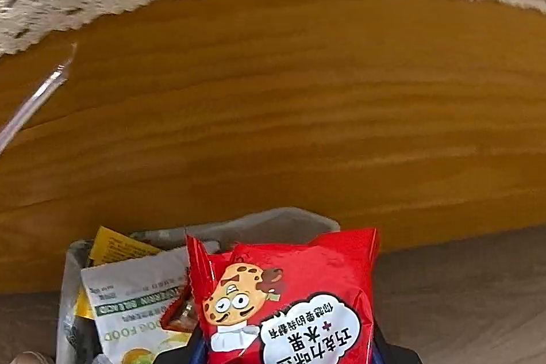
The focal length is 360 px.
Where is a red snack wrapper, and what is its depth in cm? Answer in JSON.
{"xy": [284, 314], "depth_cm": 9.9}
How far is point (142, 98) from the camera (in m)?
0.175
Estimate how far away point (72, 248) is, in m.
0.299
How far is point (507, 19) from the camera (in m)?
0.144
